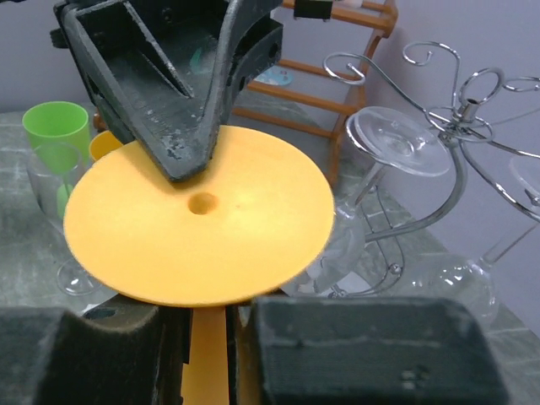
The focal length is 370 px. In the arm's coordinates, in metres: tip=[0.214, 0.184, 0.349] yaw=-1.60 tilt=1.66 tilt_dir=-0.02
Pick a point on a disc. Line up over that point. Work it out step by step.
Disc: pixel (201, 229)
Going straight down, the gripper lands at: (212, 246)
Gap right in the image ~ -0.007 m
Gap up in the image ~ -0.027 m (measured in the arm's xy plane; from this camera angle, the point appears above the landing spot)
Image right, in the arm's axes = (cos(yaw), sin(yaw)) = (cos(-1.60), sin(-1.60)) = (-0.029, -1.000)
Image up, in the arm's axes = (-sin(yaw), cos(yaw)) = (1.000, -0.029)
Move = gap right * image right + gap up * image up = -0.007 * (-0.029, -1.000) + (-0.027) * (1.000, -0.029) = (-0.027, 0.008) m
Target = tip + move = (0.214, 0.184) + (-0.027, 0.008) = (0.187, 0.192) m
Distance to move = sqrt((-0.027)**2 + 0.008**2) = 0.028 m
Lined up already (within 0.02 m)? 0.028 >= 0.02, so no
